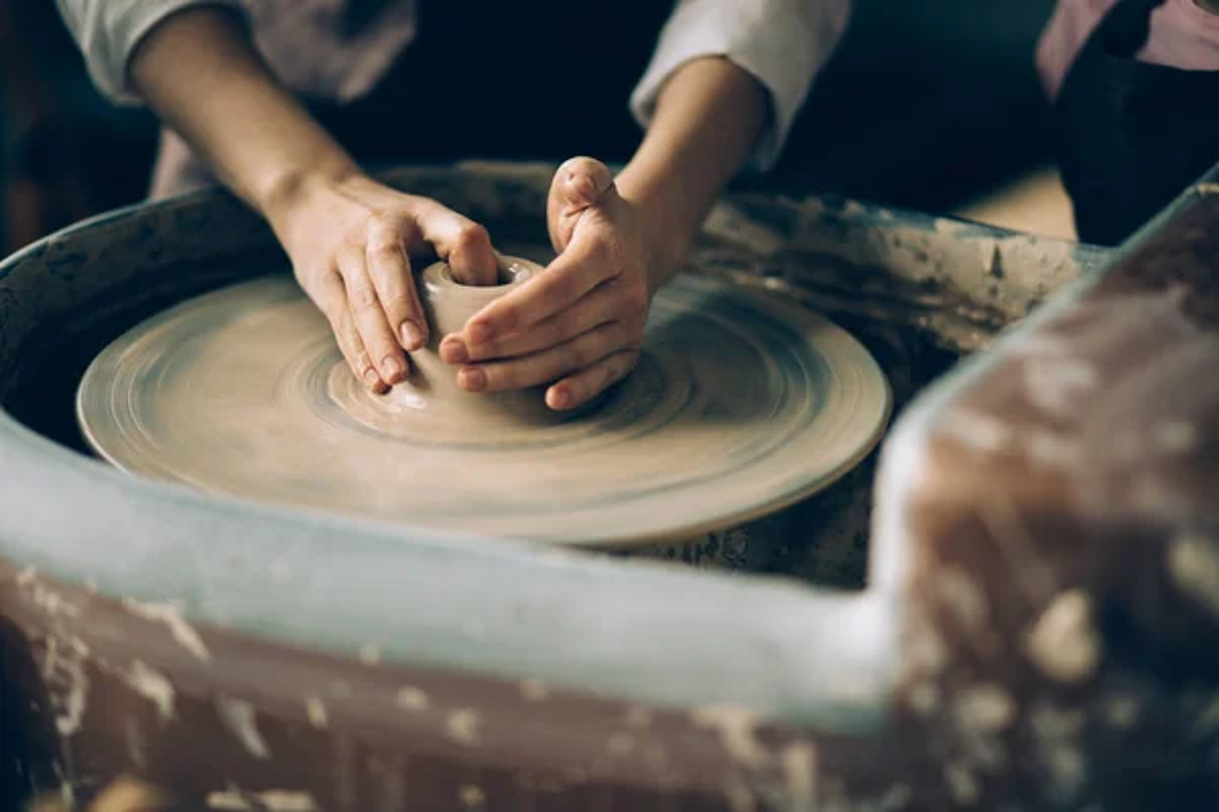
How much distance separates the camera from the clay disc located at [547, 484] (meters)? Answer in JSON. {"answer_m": 0.810}
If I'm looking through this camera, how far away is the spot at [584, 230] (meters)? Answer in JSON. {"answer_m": 0.842}
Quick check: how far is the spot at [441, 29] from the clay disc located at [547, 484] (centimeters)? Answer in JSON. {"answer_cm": 44.3}
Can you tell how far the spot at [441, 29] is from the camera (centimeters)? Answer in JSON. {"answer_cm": 116.4}
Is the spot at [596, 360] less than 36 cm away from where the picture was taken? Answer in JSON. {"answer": false}
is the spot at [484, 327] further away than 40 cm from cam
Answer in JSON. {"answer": true}
